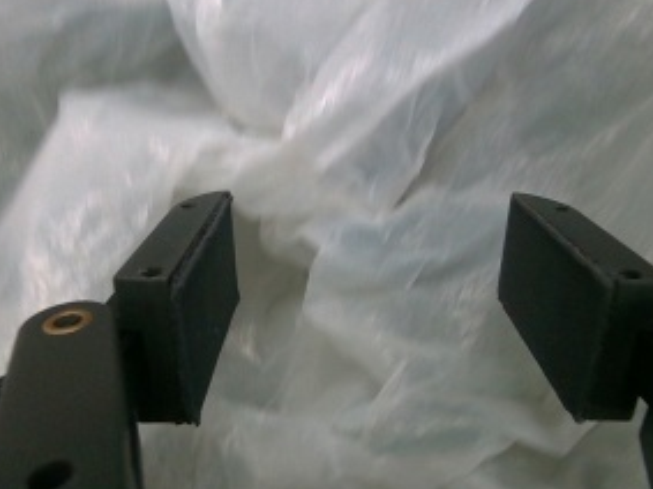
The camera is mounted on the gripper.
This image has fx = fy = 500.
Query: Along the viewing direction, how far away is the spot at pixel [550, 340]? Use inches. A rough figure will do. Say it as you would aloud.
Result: Four inches.
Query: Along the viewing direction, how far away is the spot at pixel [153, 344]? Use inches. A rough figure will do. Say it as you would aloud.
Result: Three inches.
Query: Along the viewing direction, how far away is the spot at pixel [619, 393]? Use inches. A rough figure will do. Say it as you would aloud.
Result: Three inches.
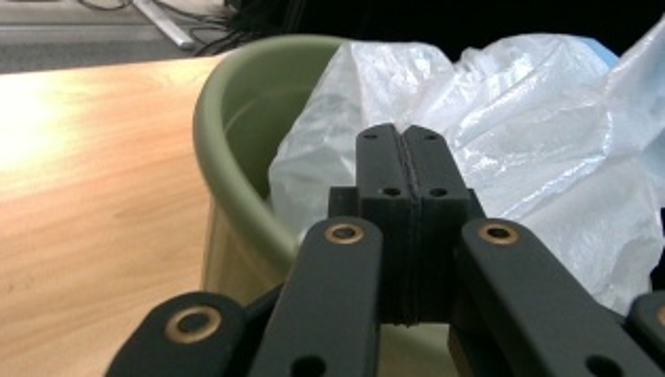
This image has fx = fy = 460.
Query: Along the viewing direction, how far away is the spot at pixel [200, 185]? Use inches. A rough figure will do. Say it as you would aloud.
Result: Seventeen inches.
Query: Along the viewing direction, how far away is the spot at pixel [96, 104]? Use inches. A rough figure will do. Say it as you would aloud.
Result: Nineteen inches.
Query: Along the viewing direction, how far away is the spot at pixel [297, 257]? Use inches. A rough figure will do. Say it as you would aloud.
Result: Three inches.
